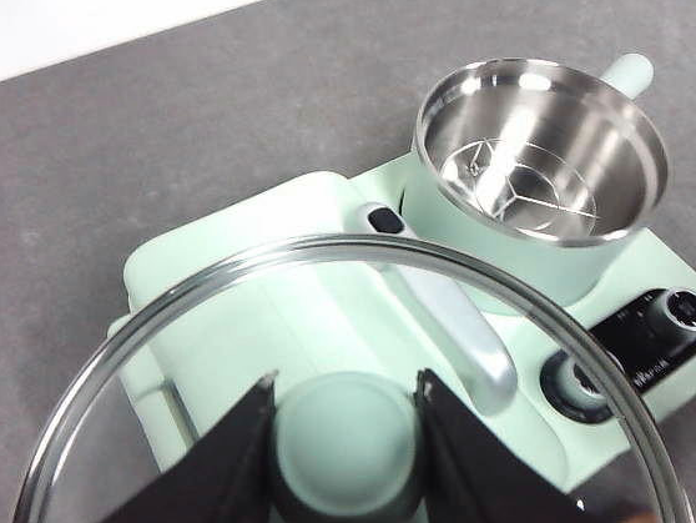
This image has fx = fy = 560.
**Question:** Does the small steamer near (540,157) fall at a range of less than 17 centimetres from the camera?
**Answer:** no

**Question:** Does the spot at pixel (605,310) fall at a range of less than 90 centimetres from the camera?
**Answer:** yes

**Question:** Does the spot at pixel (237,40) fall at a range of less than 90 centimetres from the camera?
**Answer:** yes

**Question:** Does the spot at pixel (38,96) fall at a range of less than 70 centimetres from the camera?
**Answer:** yes

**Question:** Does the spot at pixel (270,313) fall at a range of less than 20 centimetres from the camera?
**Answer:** no

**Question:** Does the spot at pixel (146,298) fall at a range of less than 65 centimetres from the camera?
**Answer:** yes

